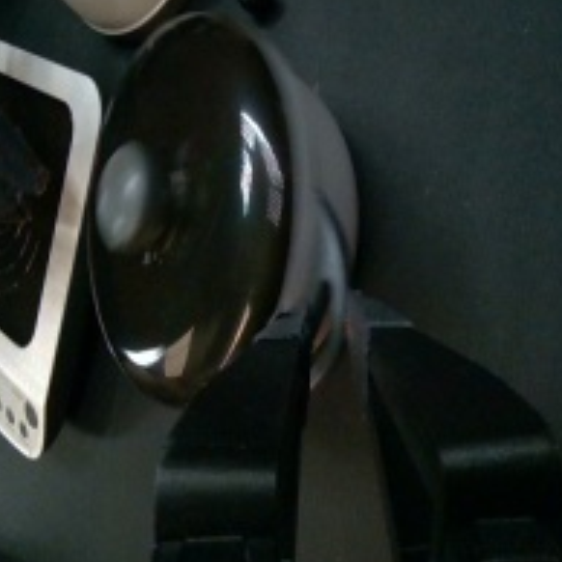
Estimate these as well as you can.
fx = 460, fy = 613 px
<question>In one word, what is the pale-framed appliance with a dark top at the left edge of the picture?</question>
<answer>Stove</answer>
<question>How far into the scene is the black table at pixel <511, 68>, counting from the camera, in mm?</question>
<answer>177 mm</answer>
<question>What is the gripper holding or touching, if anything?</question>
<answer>The gripper's jaws are at the handle on the side of a lidded pot.</answer>
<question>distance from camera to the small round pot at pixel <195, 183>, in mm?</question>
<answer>144 mm</answer>
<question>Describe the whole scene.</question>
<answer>A black two-jaw gripper reaches up from the bottom of the view toward a round pot with a dark, shiny lid. A pale-framed stove with a dark top is partly visible on the left, and part of a light-coloured round object shows at the top. Everything sits on a dark surface in dim light.</answer>
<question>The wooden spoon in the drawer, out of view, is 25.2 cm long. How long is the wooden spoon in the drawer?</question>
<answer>The wooden spoon in the drawer is 25.2 cm long.</answer>
